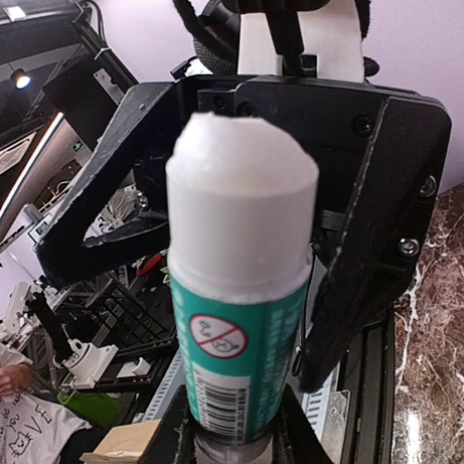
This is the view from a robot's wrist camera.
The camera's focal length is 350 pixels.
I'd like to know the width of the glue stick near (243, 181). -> 2.1 cm
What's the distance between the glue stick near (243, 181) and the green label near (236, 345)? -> 2.6 cm
